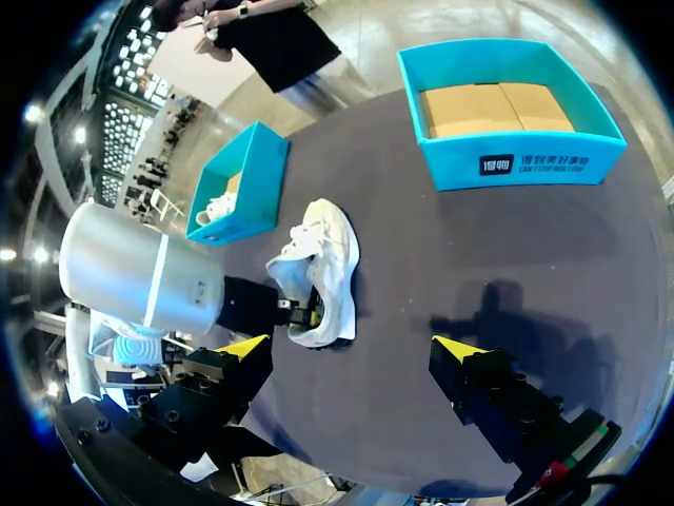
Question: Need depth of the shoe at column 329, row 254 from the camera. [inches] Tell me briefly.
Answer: Maybe 14.9 inches.

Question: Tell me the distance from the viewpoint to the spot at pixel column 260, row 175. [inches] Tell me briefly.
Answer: About 20.4 inches.

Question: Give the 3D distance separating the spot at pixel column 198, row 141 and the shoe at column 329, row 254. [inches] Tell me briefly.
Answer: approx 238.8 inches

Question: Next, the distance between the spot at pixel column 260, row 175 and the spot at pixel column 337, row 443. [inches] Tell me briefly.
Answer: They're about 26.8 inches apart.

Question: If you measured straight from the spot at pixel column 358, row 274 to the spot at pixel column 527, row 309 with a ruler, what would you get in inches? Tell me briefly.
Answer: The distance is about 12.3 inches.

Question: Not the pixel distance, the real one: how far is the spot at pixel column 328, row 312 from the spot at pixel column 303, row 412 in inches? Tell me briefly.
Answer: That's roughly 11.7 inches.

